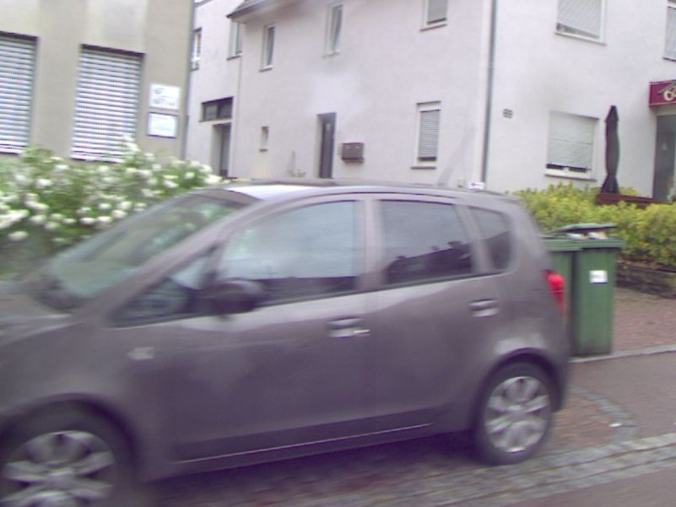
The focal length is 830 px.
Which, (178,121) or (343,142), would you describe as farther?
(343,142)

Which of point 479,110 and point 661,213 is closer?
point 661,213

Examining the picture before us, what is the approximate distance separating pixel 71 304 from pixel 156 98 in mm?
9194

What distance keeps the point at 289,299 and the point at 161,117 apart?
8.99 m

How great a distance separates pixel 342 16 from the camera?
753 inches

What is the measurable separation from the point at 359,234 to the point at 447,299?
0.59 metres

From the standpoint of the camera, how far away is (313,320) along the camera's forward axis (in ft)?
13.3

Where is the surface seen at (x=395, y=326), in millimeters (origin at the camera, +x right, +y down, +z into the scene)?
(295, 351, 4271)

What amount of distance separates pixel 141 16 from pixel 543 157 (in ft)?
26.8

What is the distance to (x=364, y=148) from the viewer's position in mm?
18119

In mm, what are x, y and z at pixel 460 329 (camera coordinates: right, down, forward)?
(680, 400, 4632)

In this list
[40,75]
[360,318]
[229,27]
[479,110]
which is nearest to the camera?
[360,318]

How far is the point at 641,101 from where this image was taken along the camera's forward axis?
17.2 meters

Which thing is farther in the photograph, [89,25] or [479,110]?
[479,110]

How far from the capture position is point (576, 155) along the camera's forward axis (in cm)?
1657

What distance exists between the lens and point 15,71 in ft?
37.9

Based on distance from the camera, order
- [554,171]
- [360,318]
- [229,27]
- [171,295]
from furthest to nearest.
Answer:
1. [229,27]
2. [554,171]
3. [360,318]
4. [171,295]

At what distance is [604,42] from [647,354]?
1065 cm

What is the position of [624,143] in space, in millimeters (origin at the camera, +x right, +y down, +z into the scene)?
(5987, -2213, 17115)

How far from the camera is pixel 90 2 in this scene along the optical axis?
38.7 feet

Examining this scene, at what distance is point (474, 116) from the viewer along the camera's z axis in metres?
15.1

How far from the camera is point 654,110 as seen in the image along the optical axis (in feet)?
57.5

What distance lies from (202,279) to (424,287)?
4.06ft
